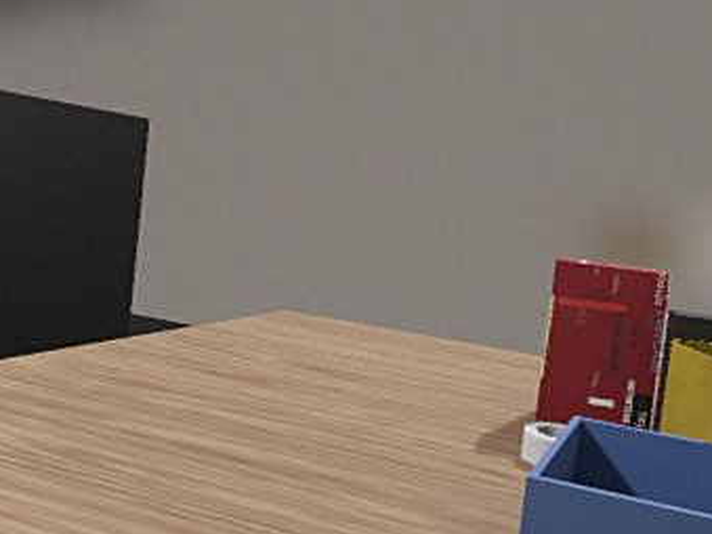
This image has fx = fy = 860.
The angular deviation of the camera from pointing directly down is 85 deg.
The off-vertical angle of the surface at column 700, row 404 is 0 deg.
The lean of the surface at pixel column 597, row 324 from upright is 0 deg.
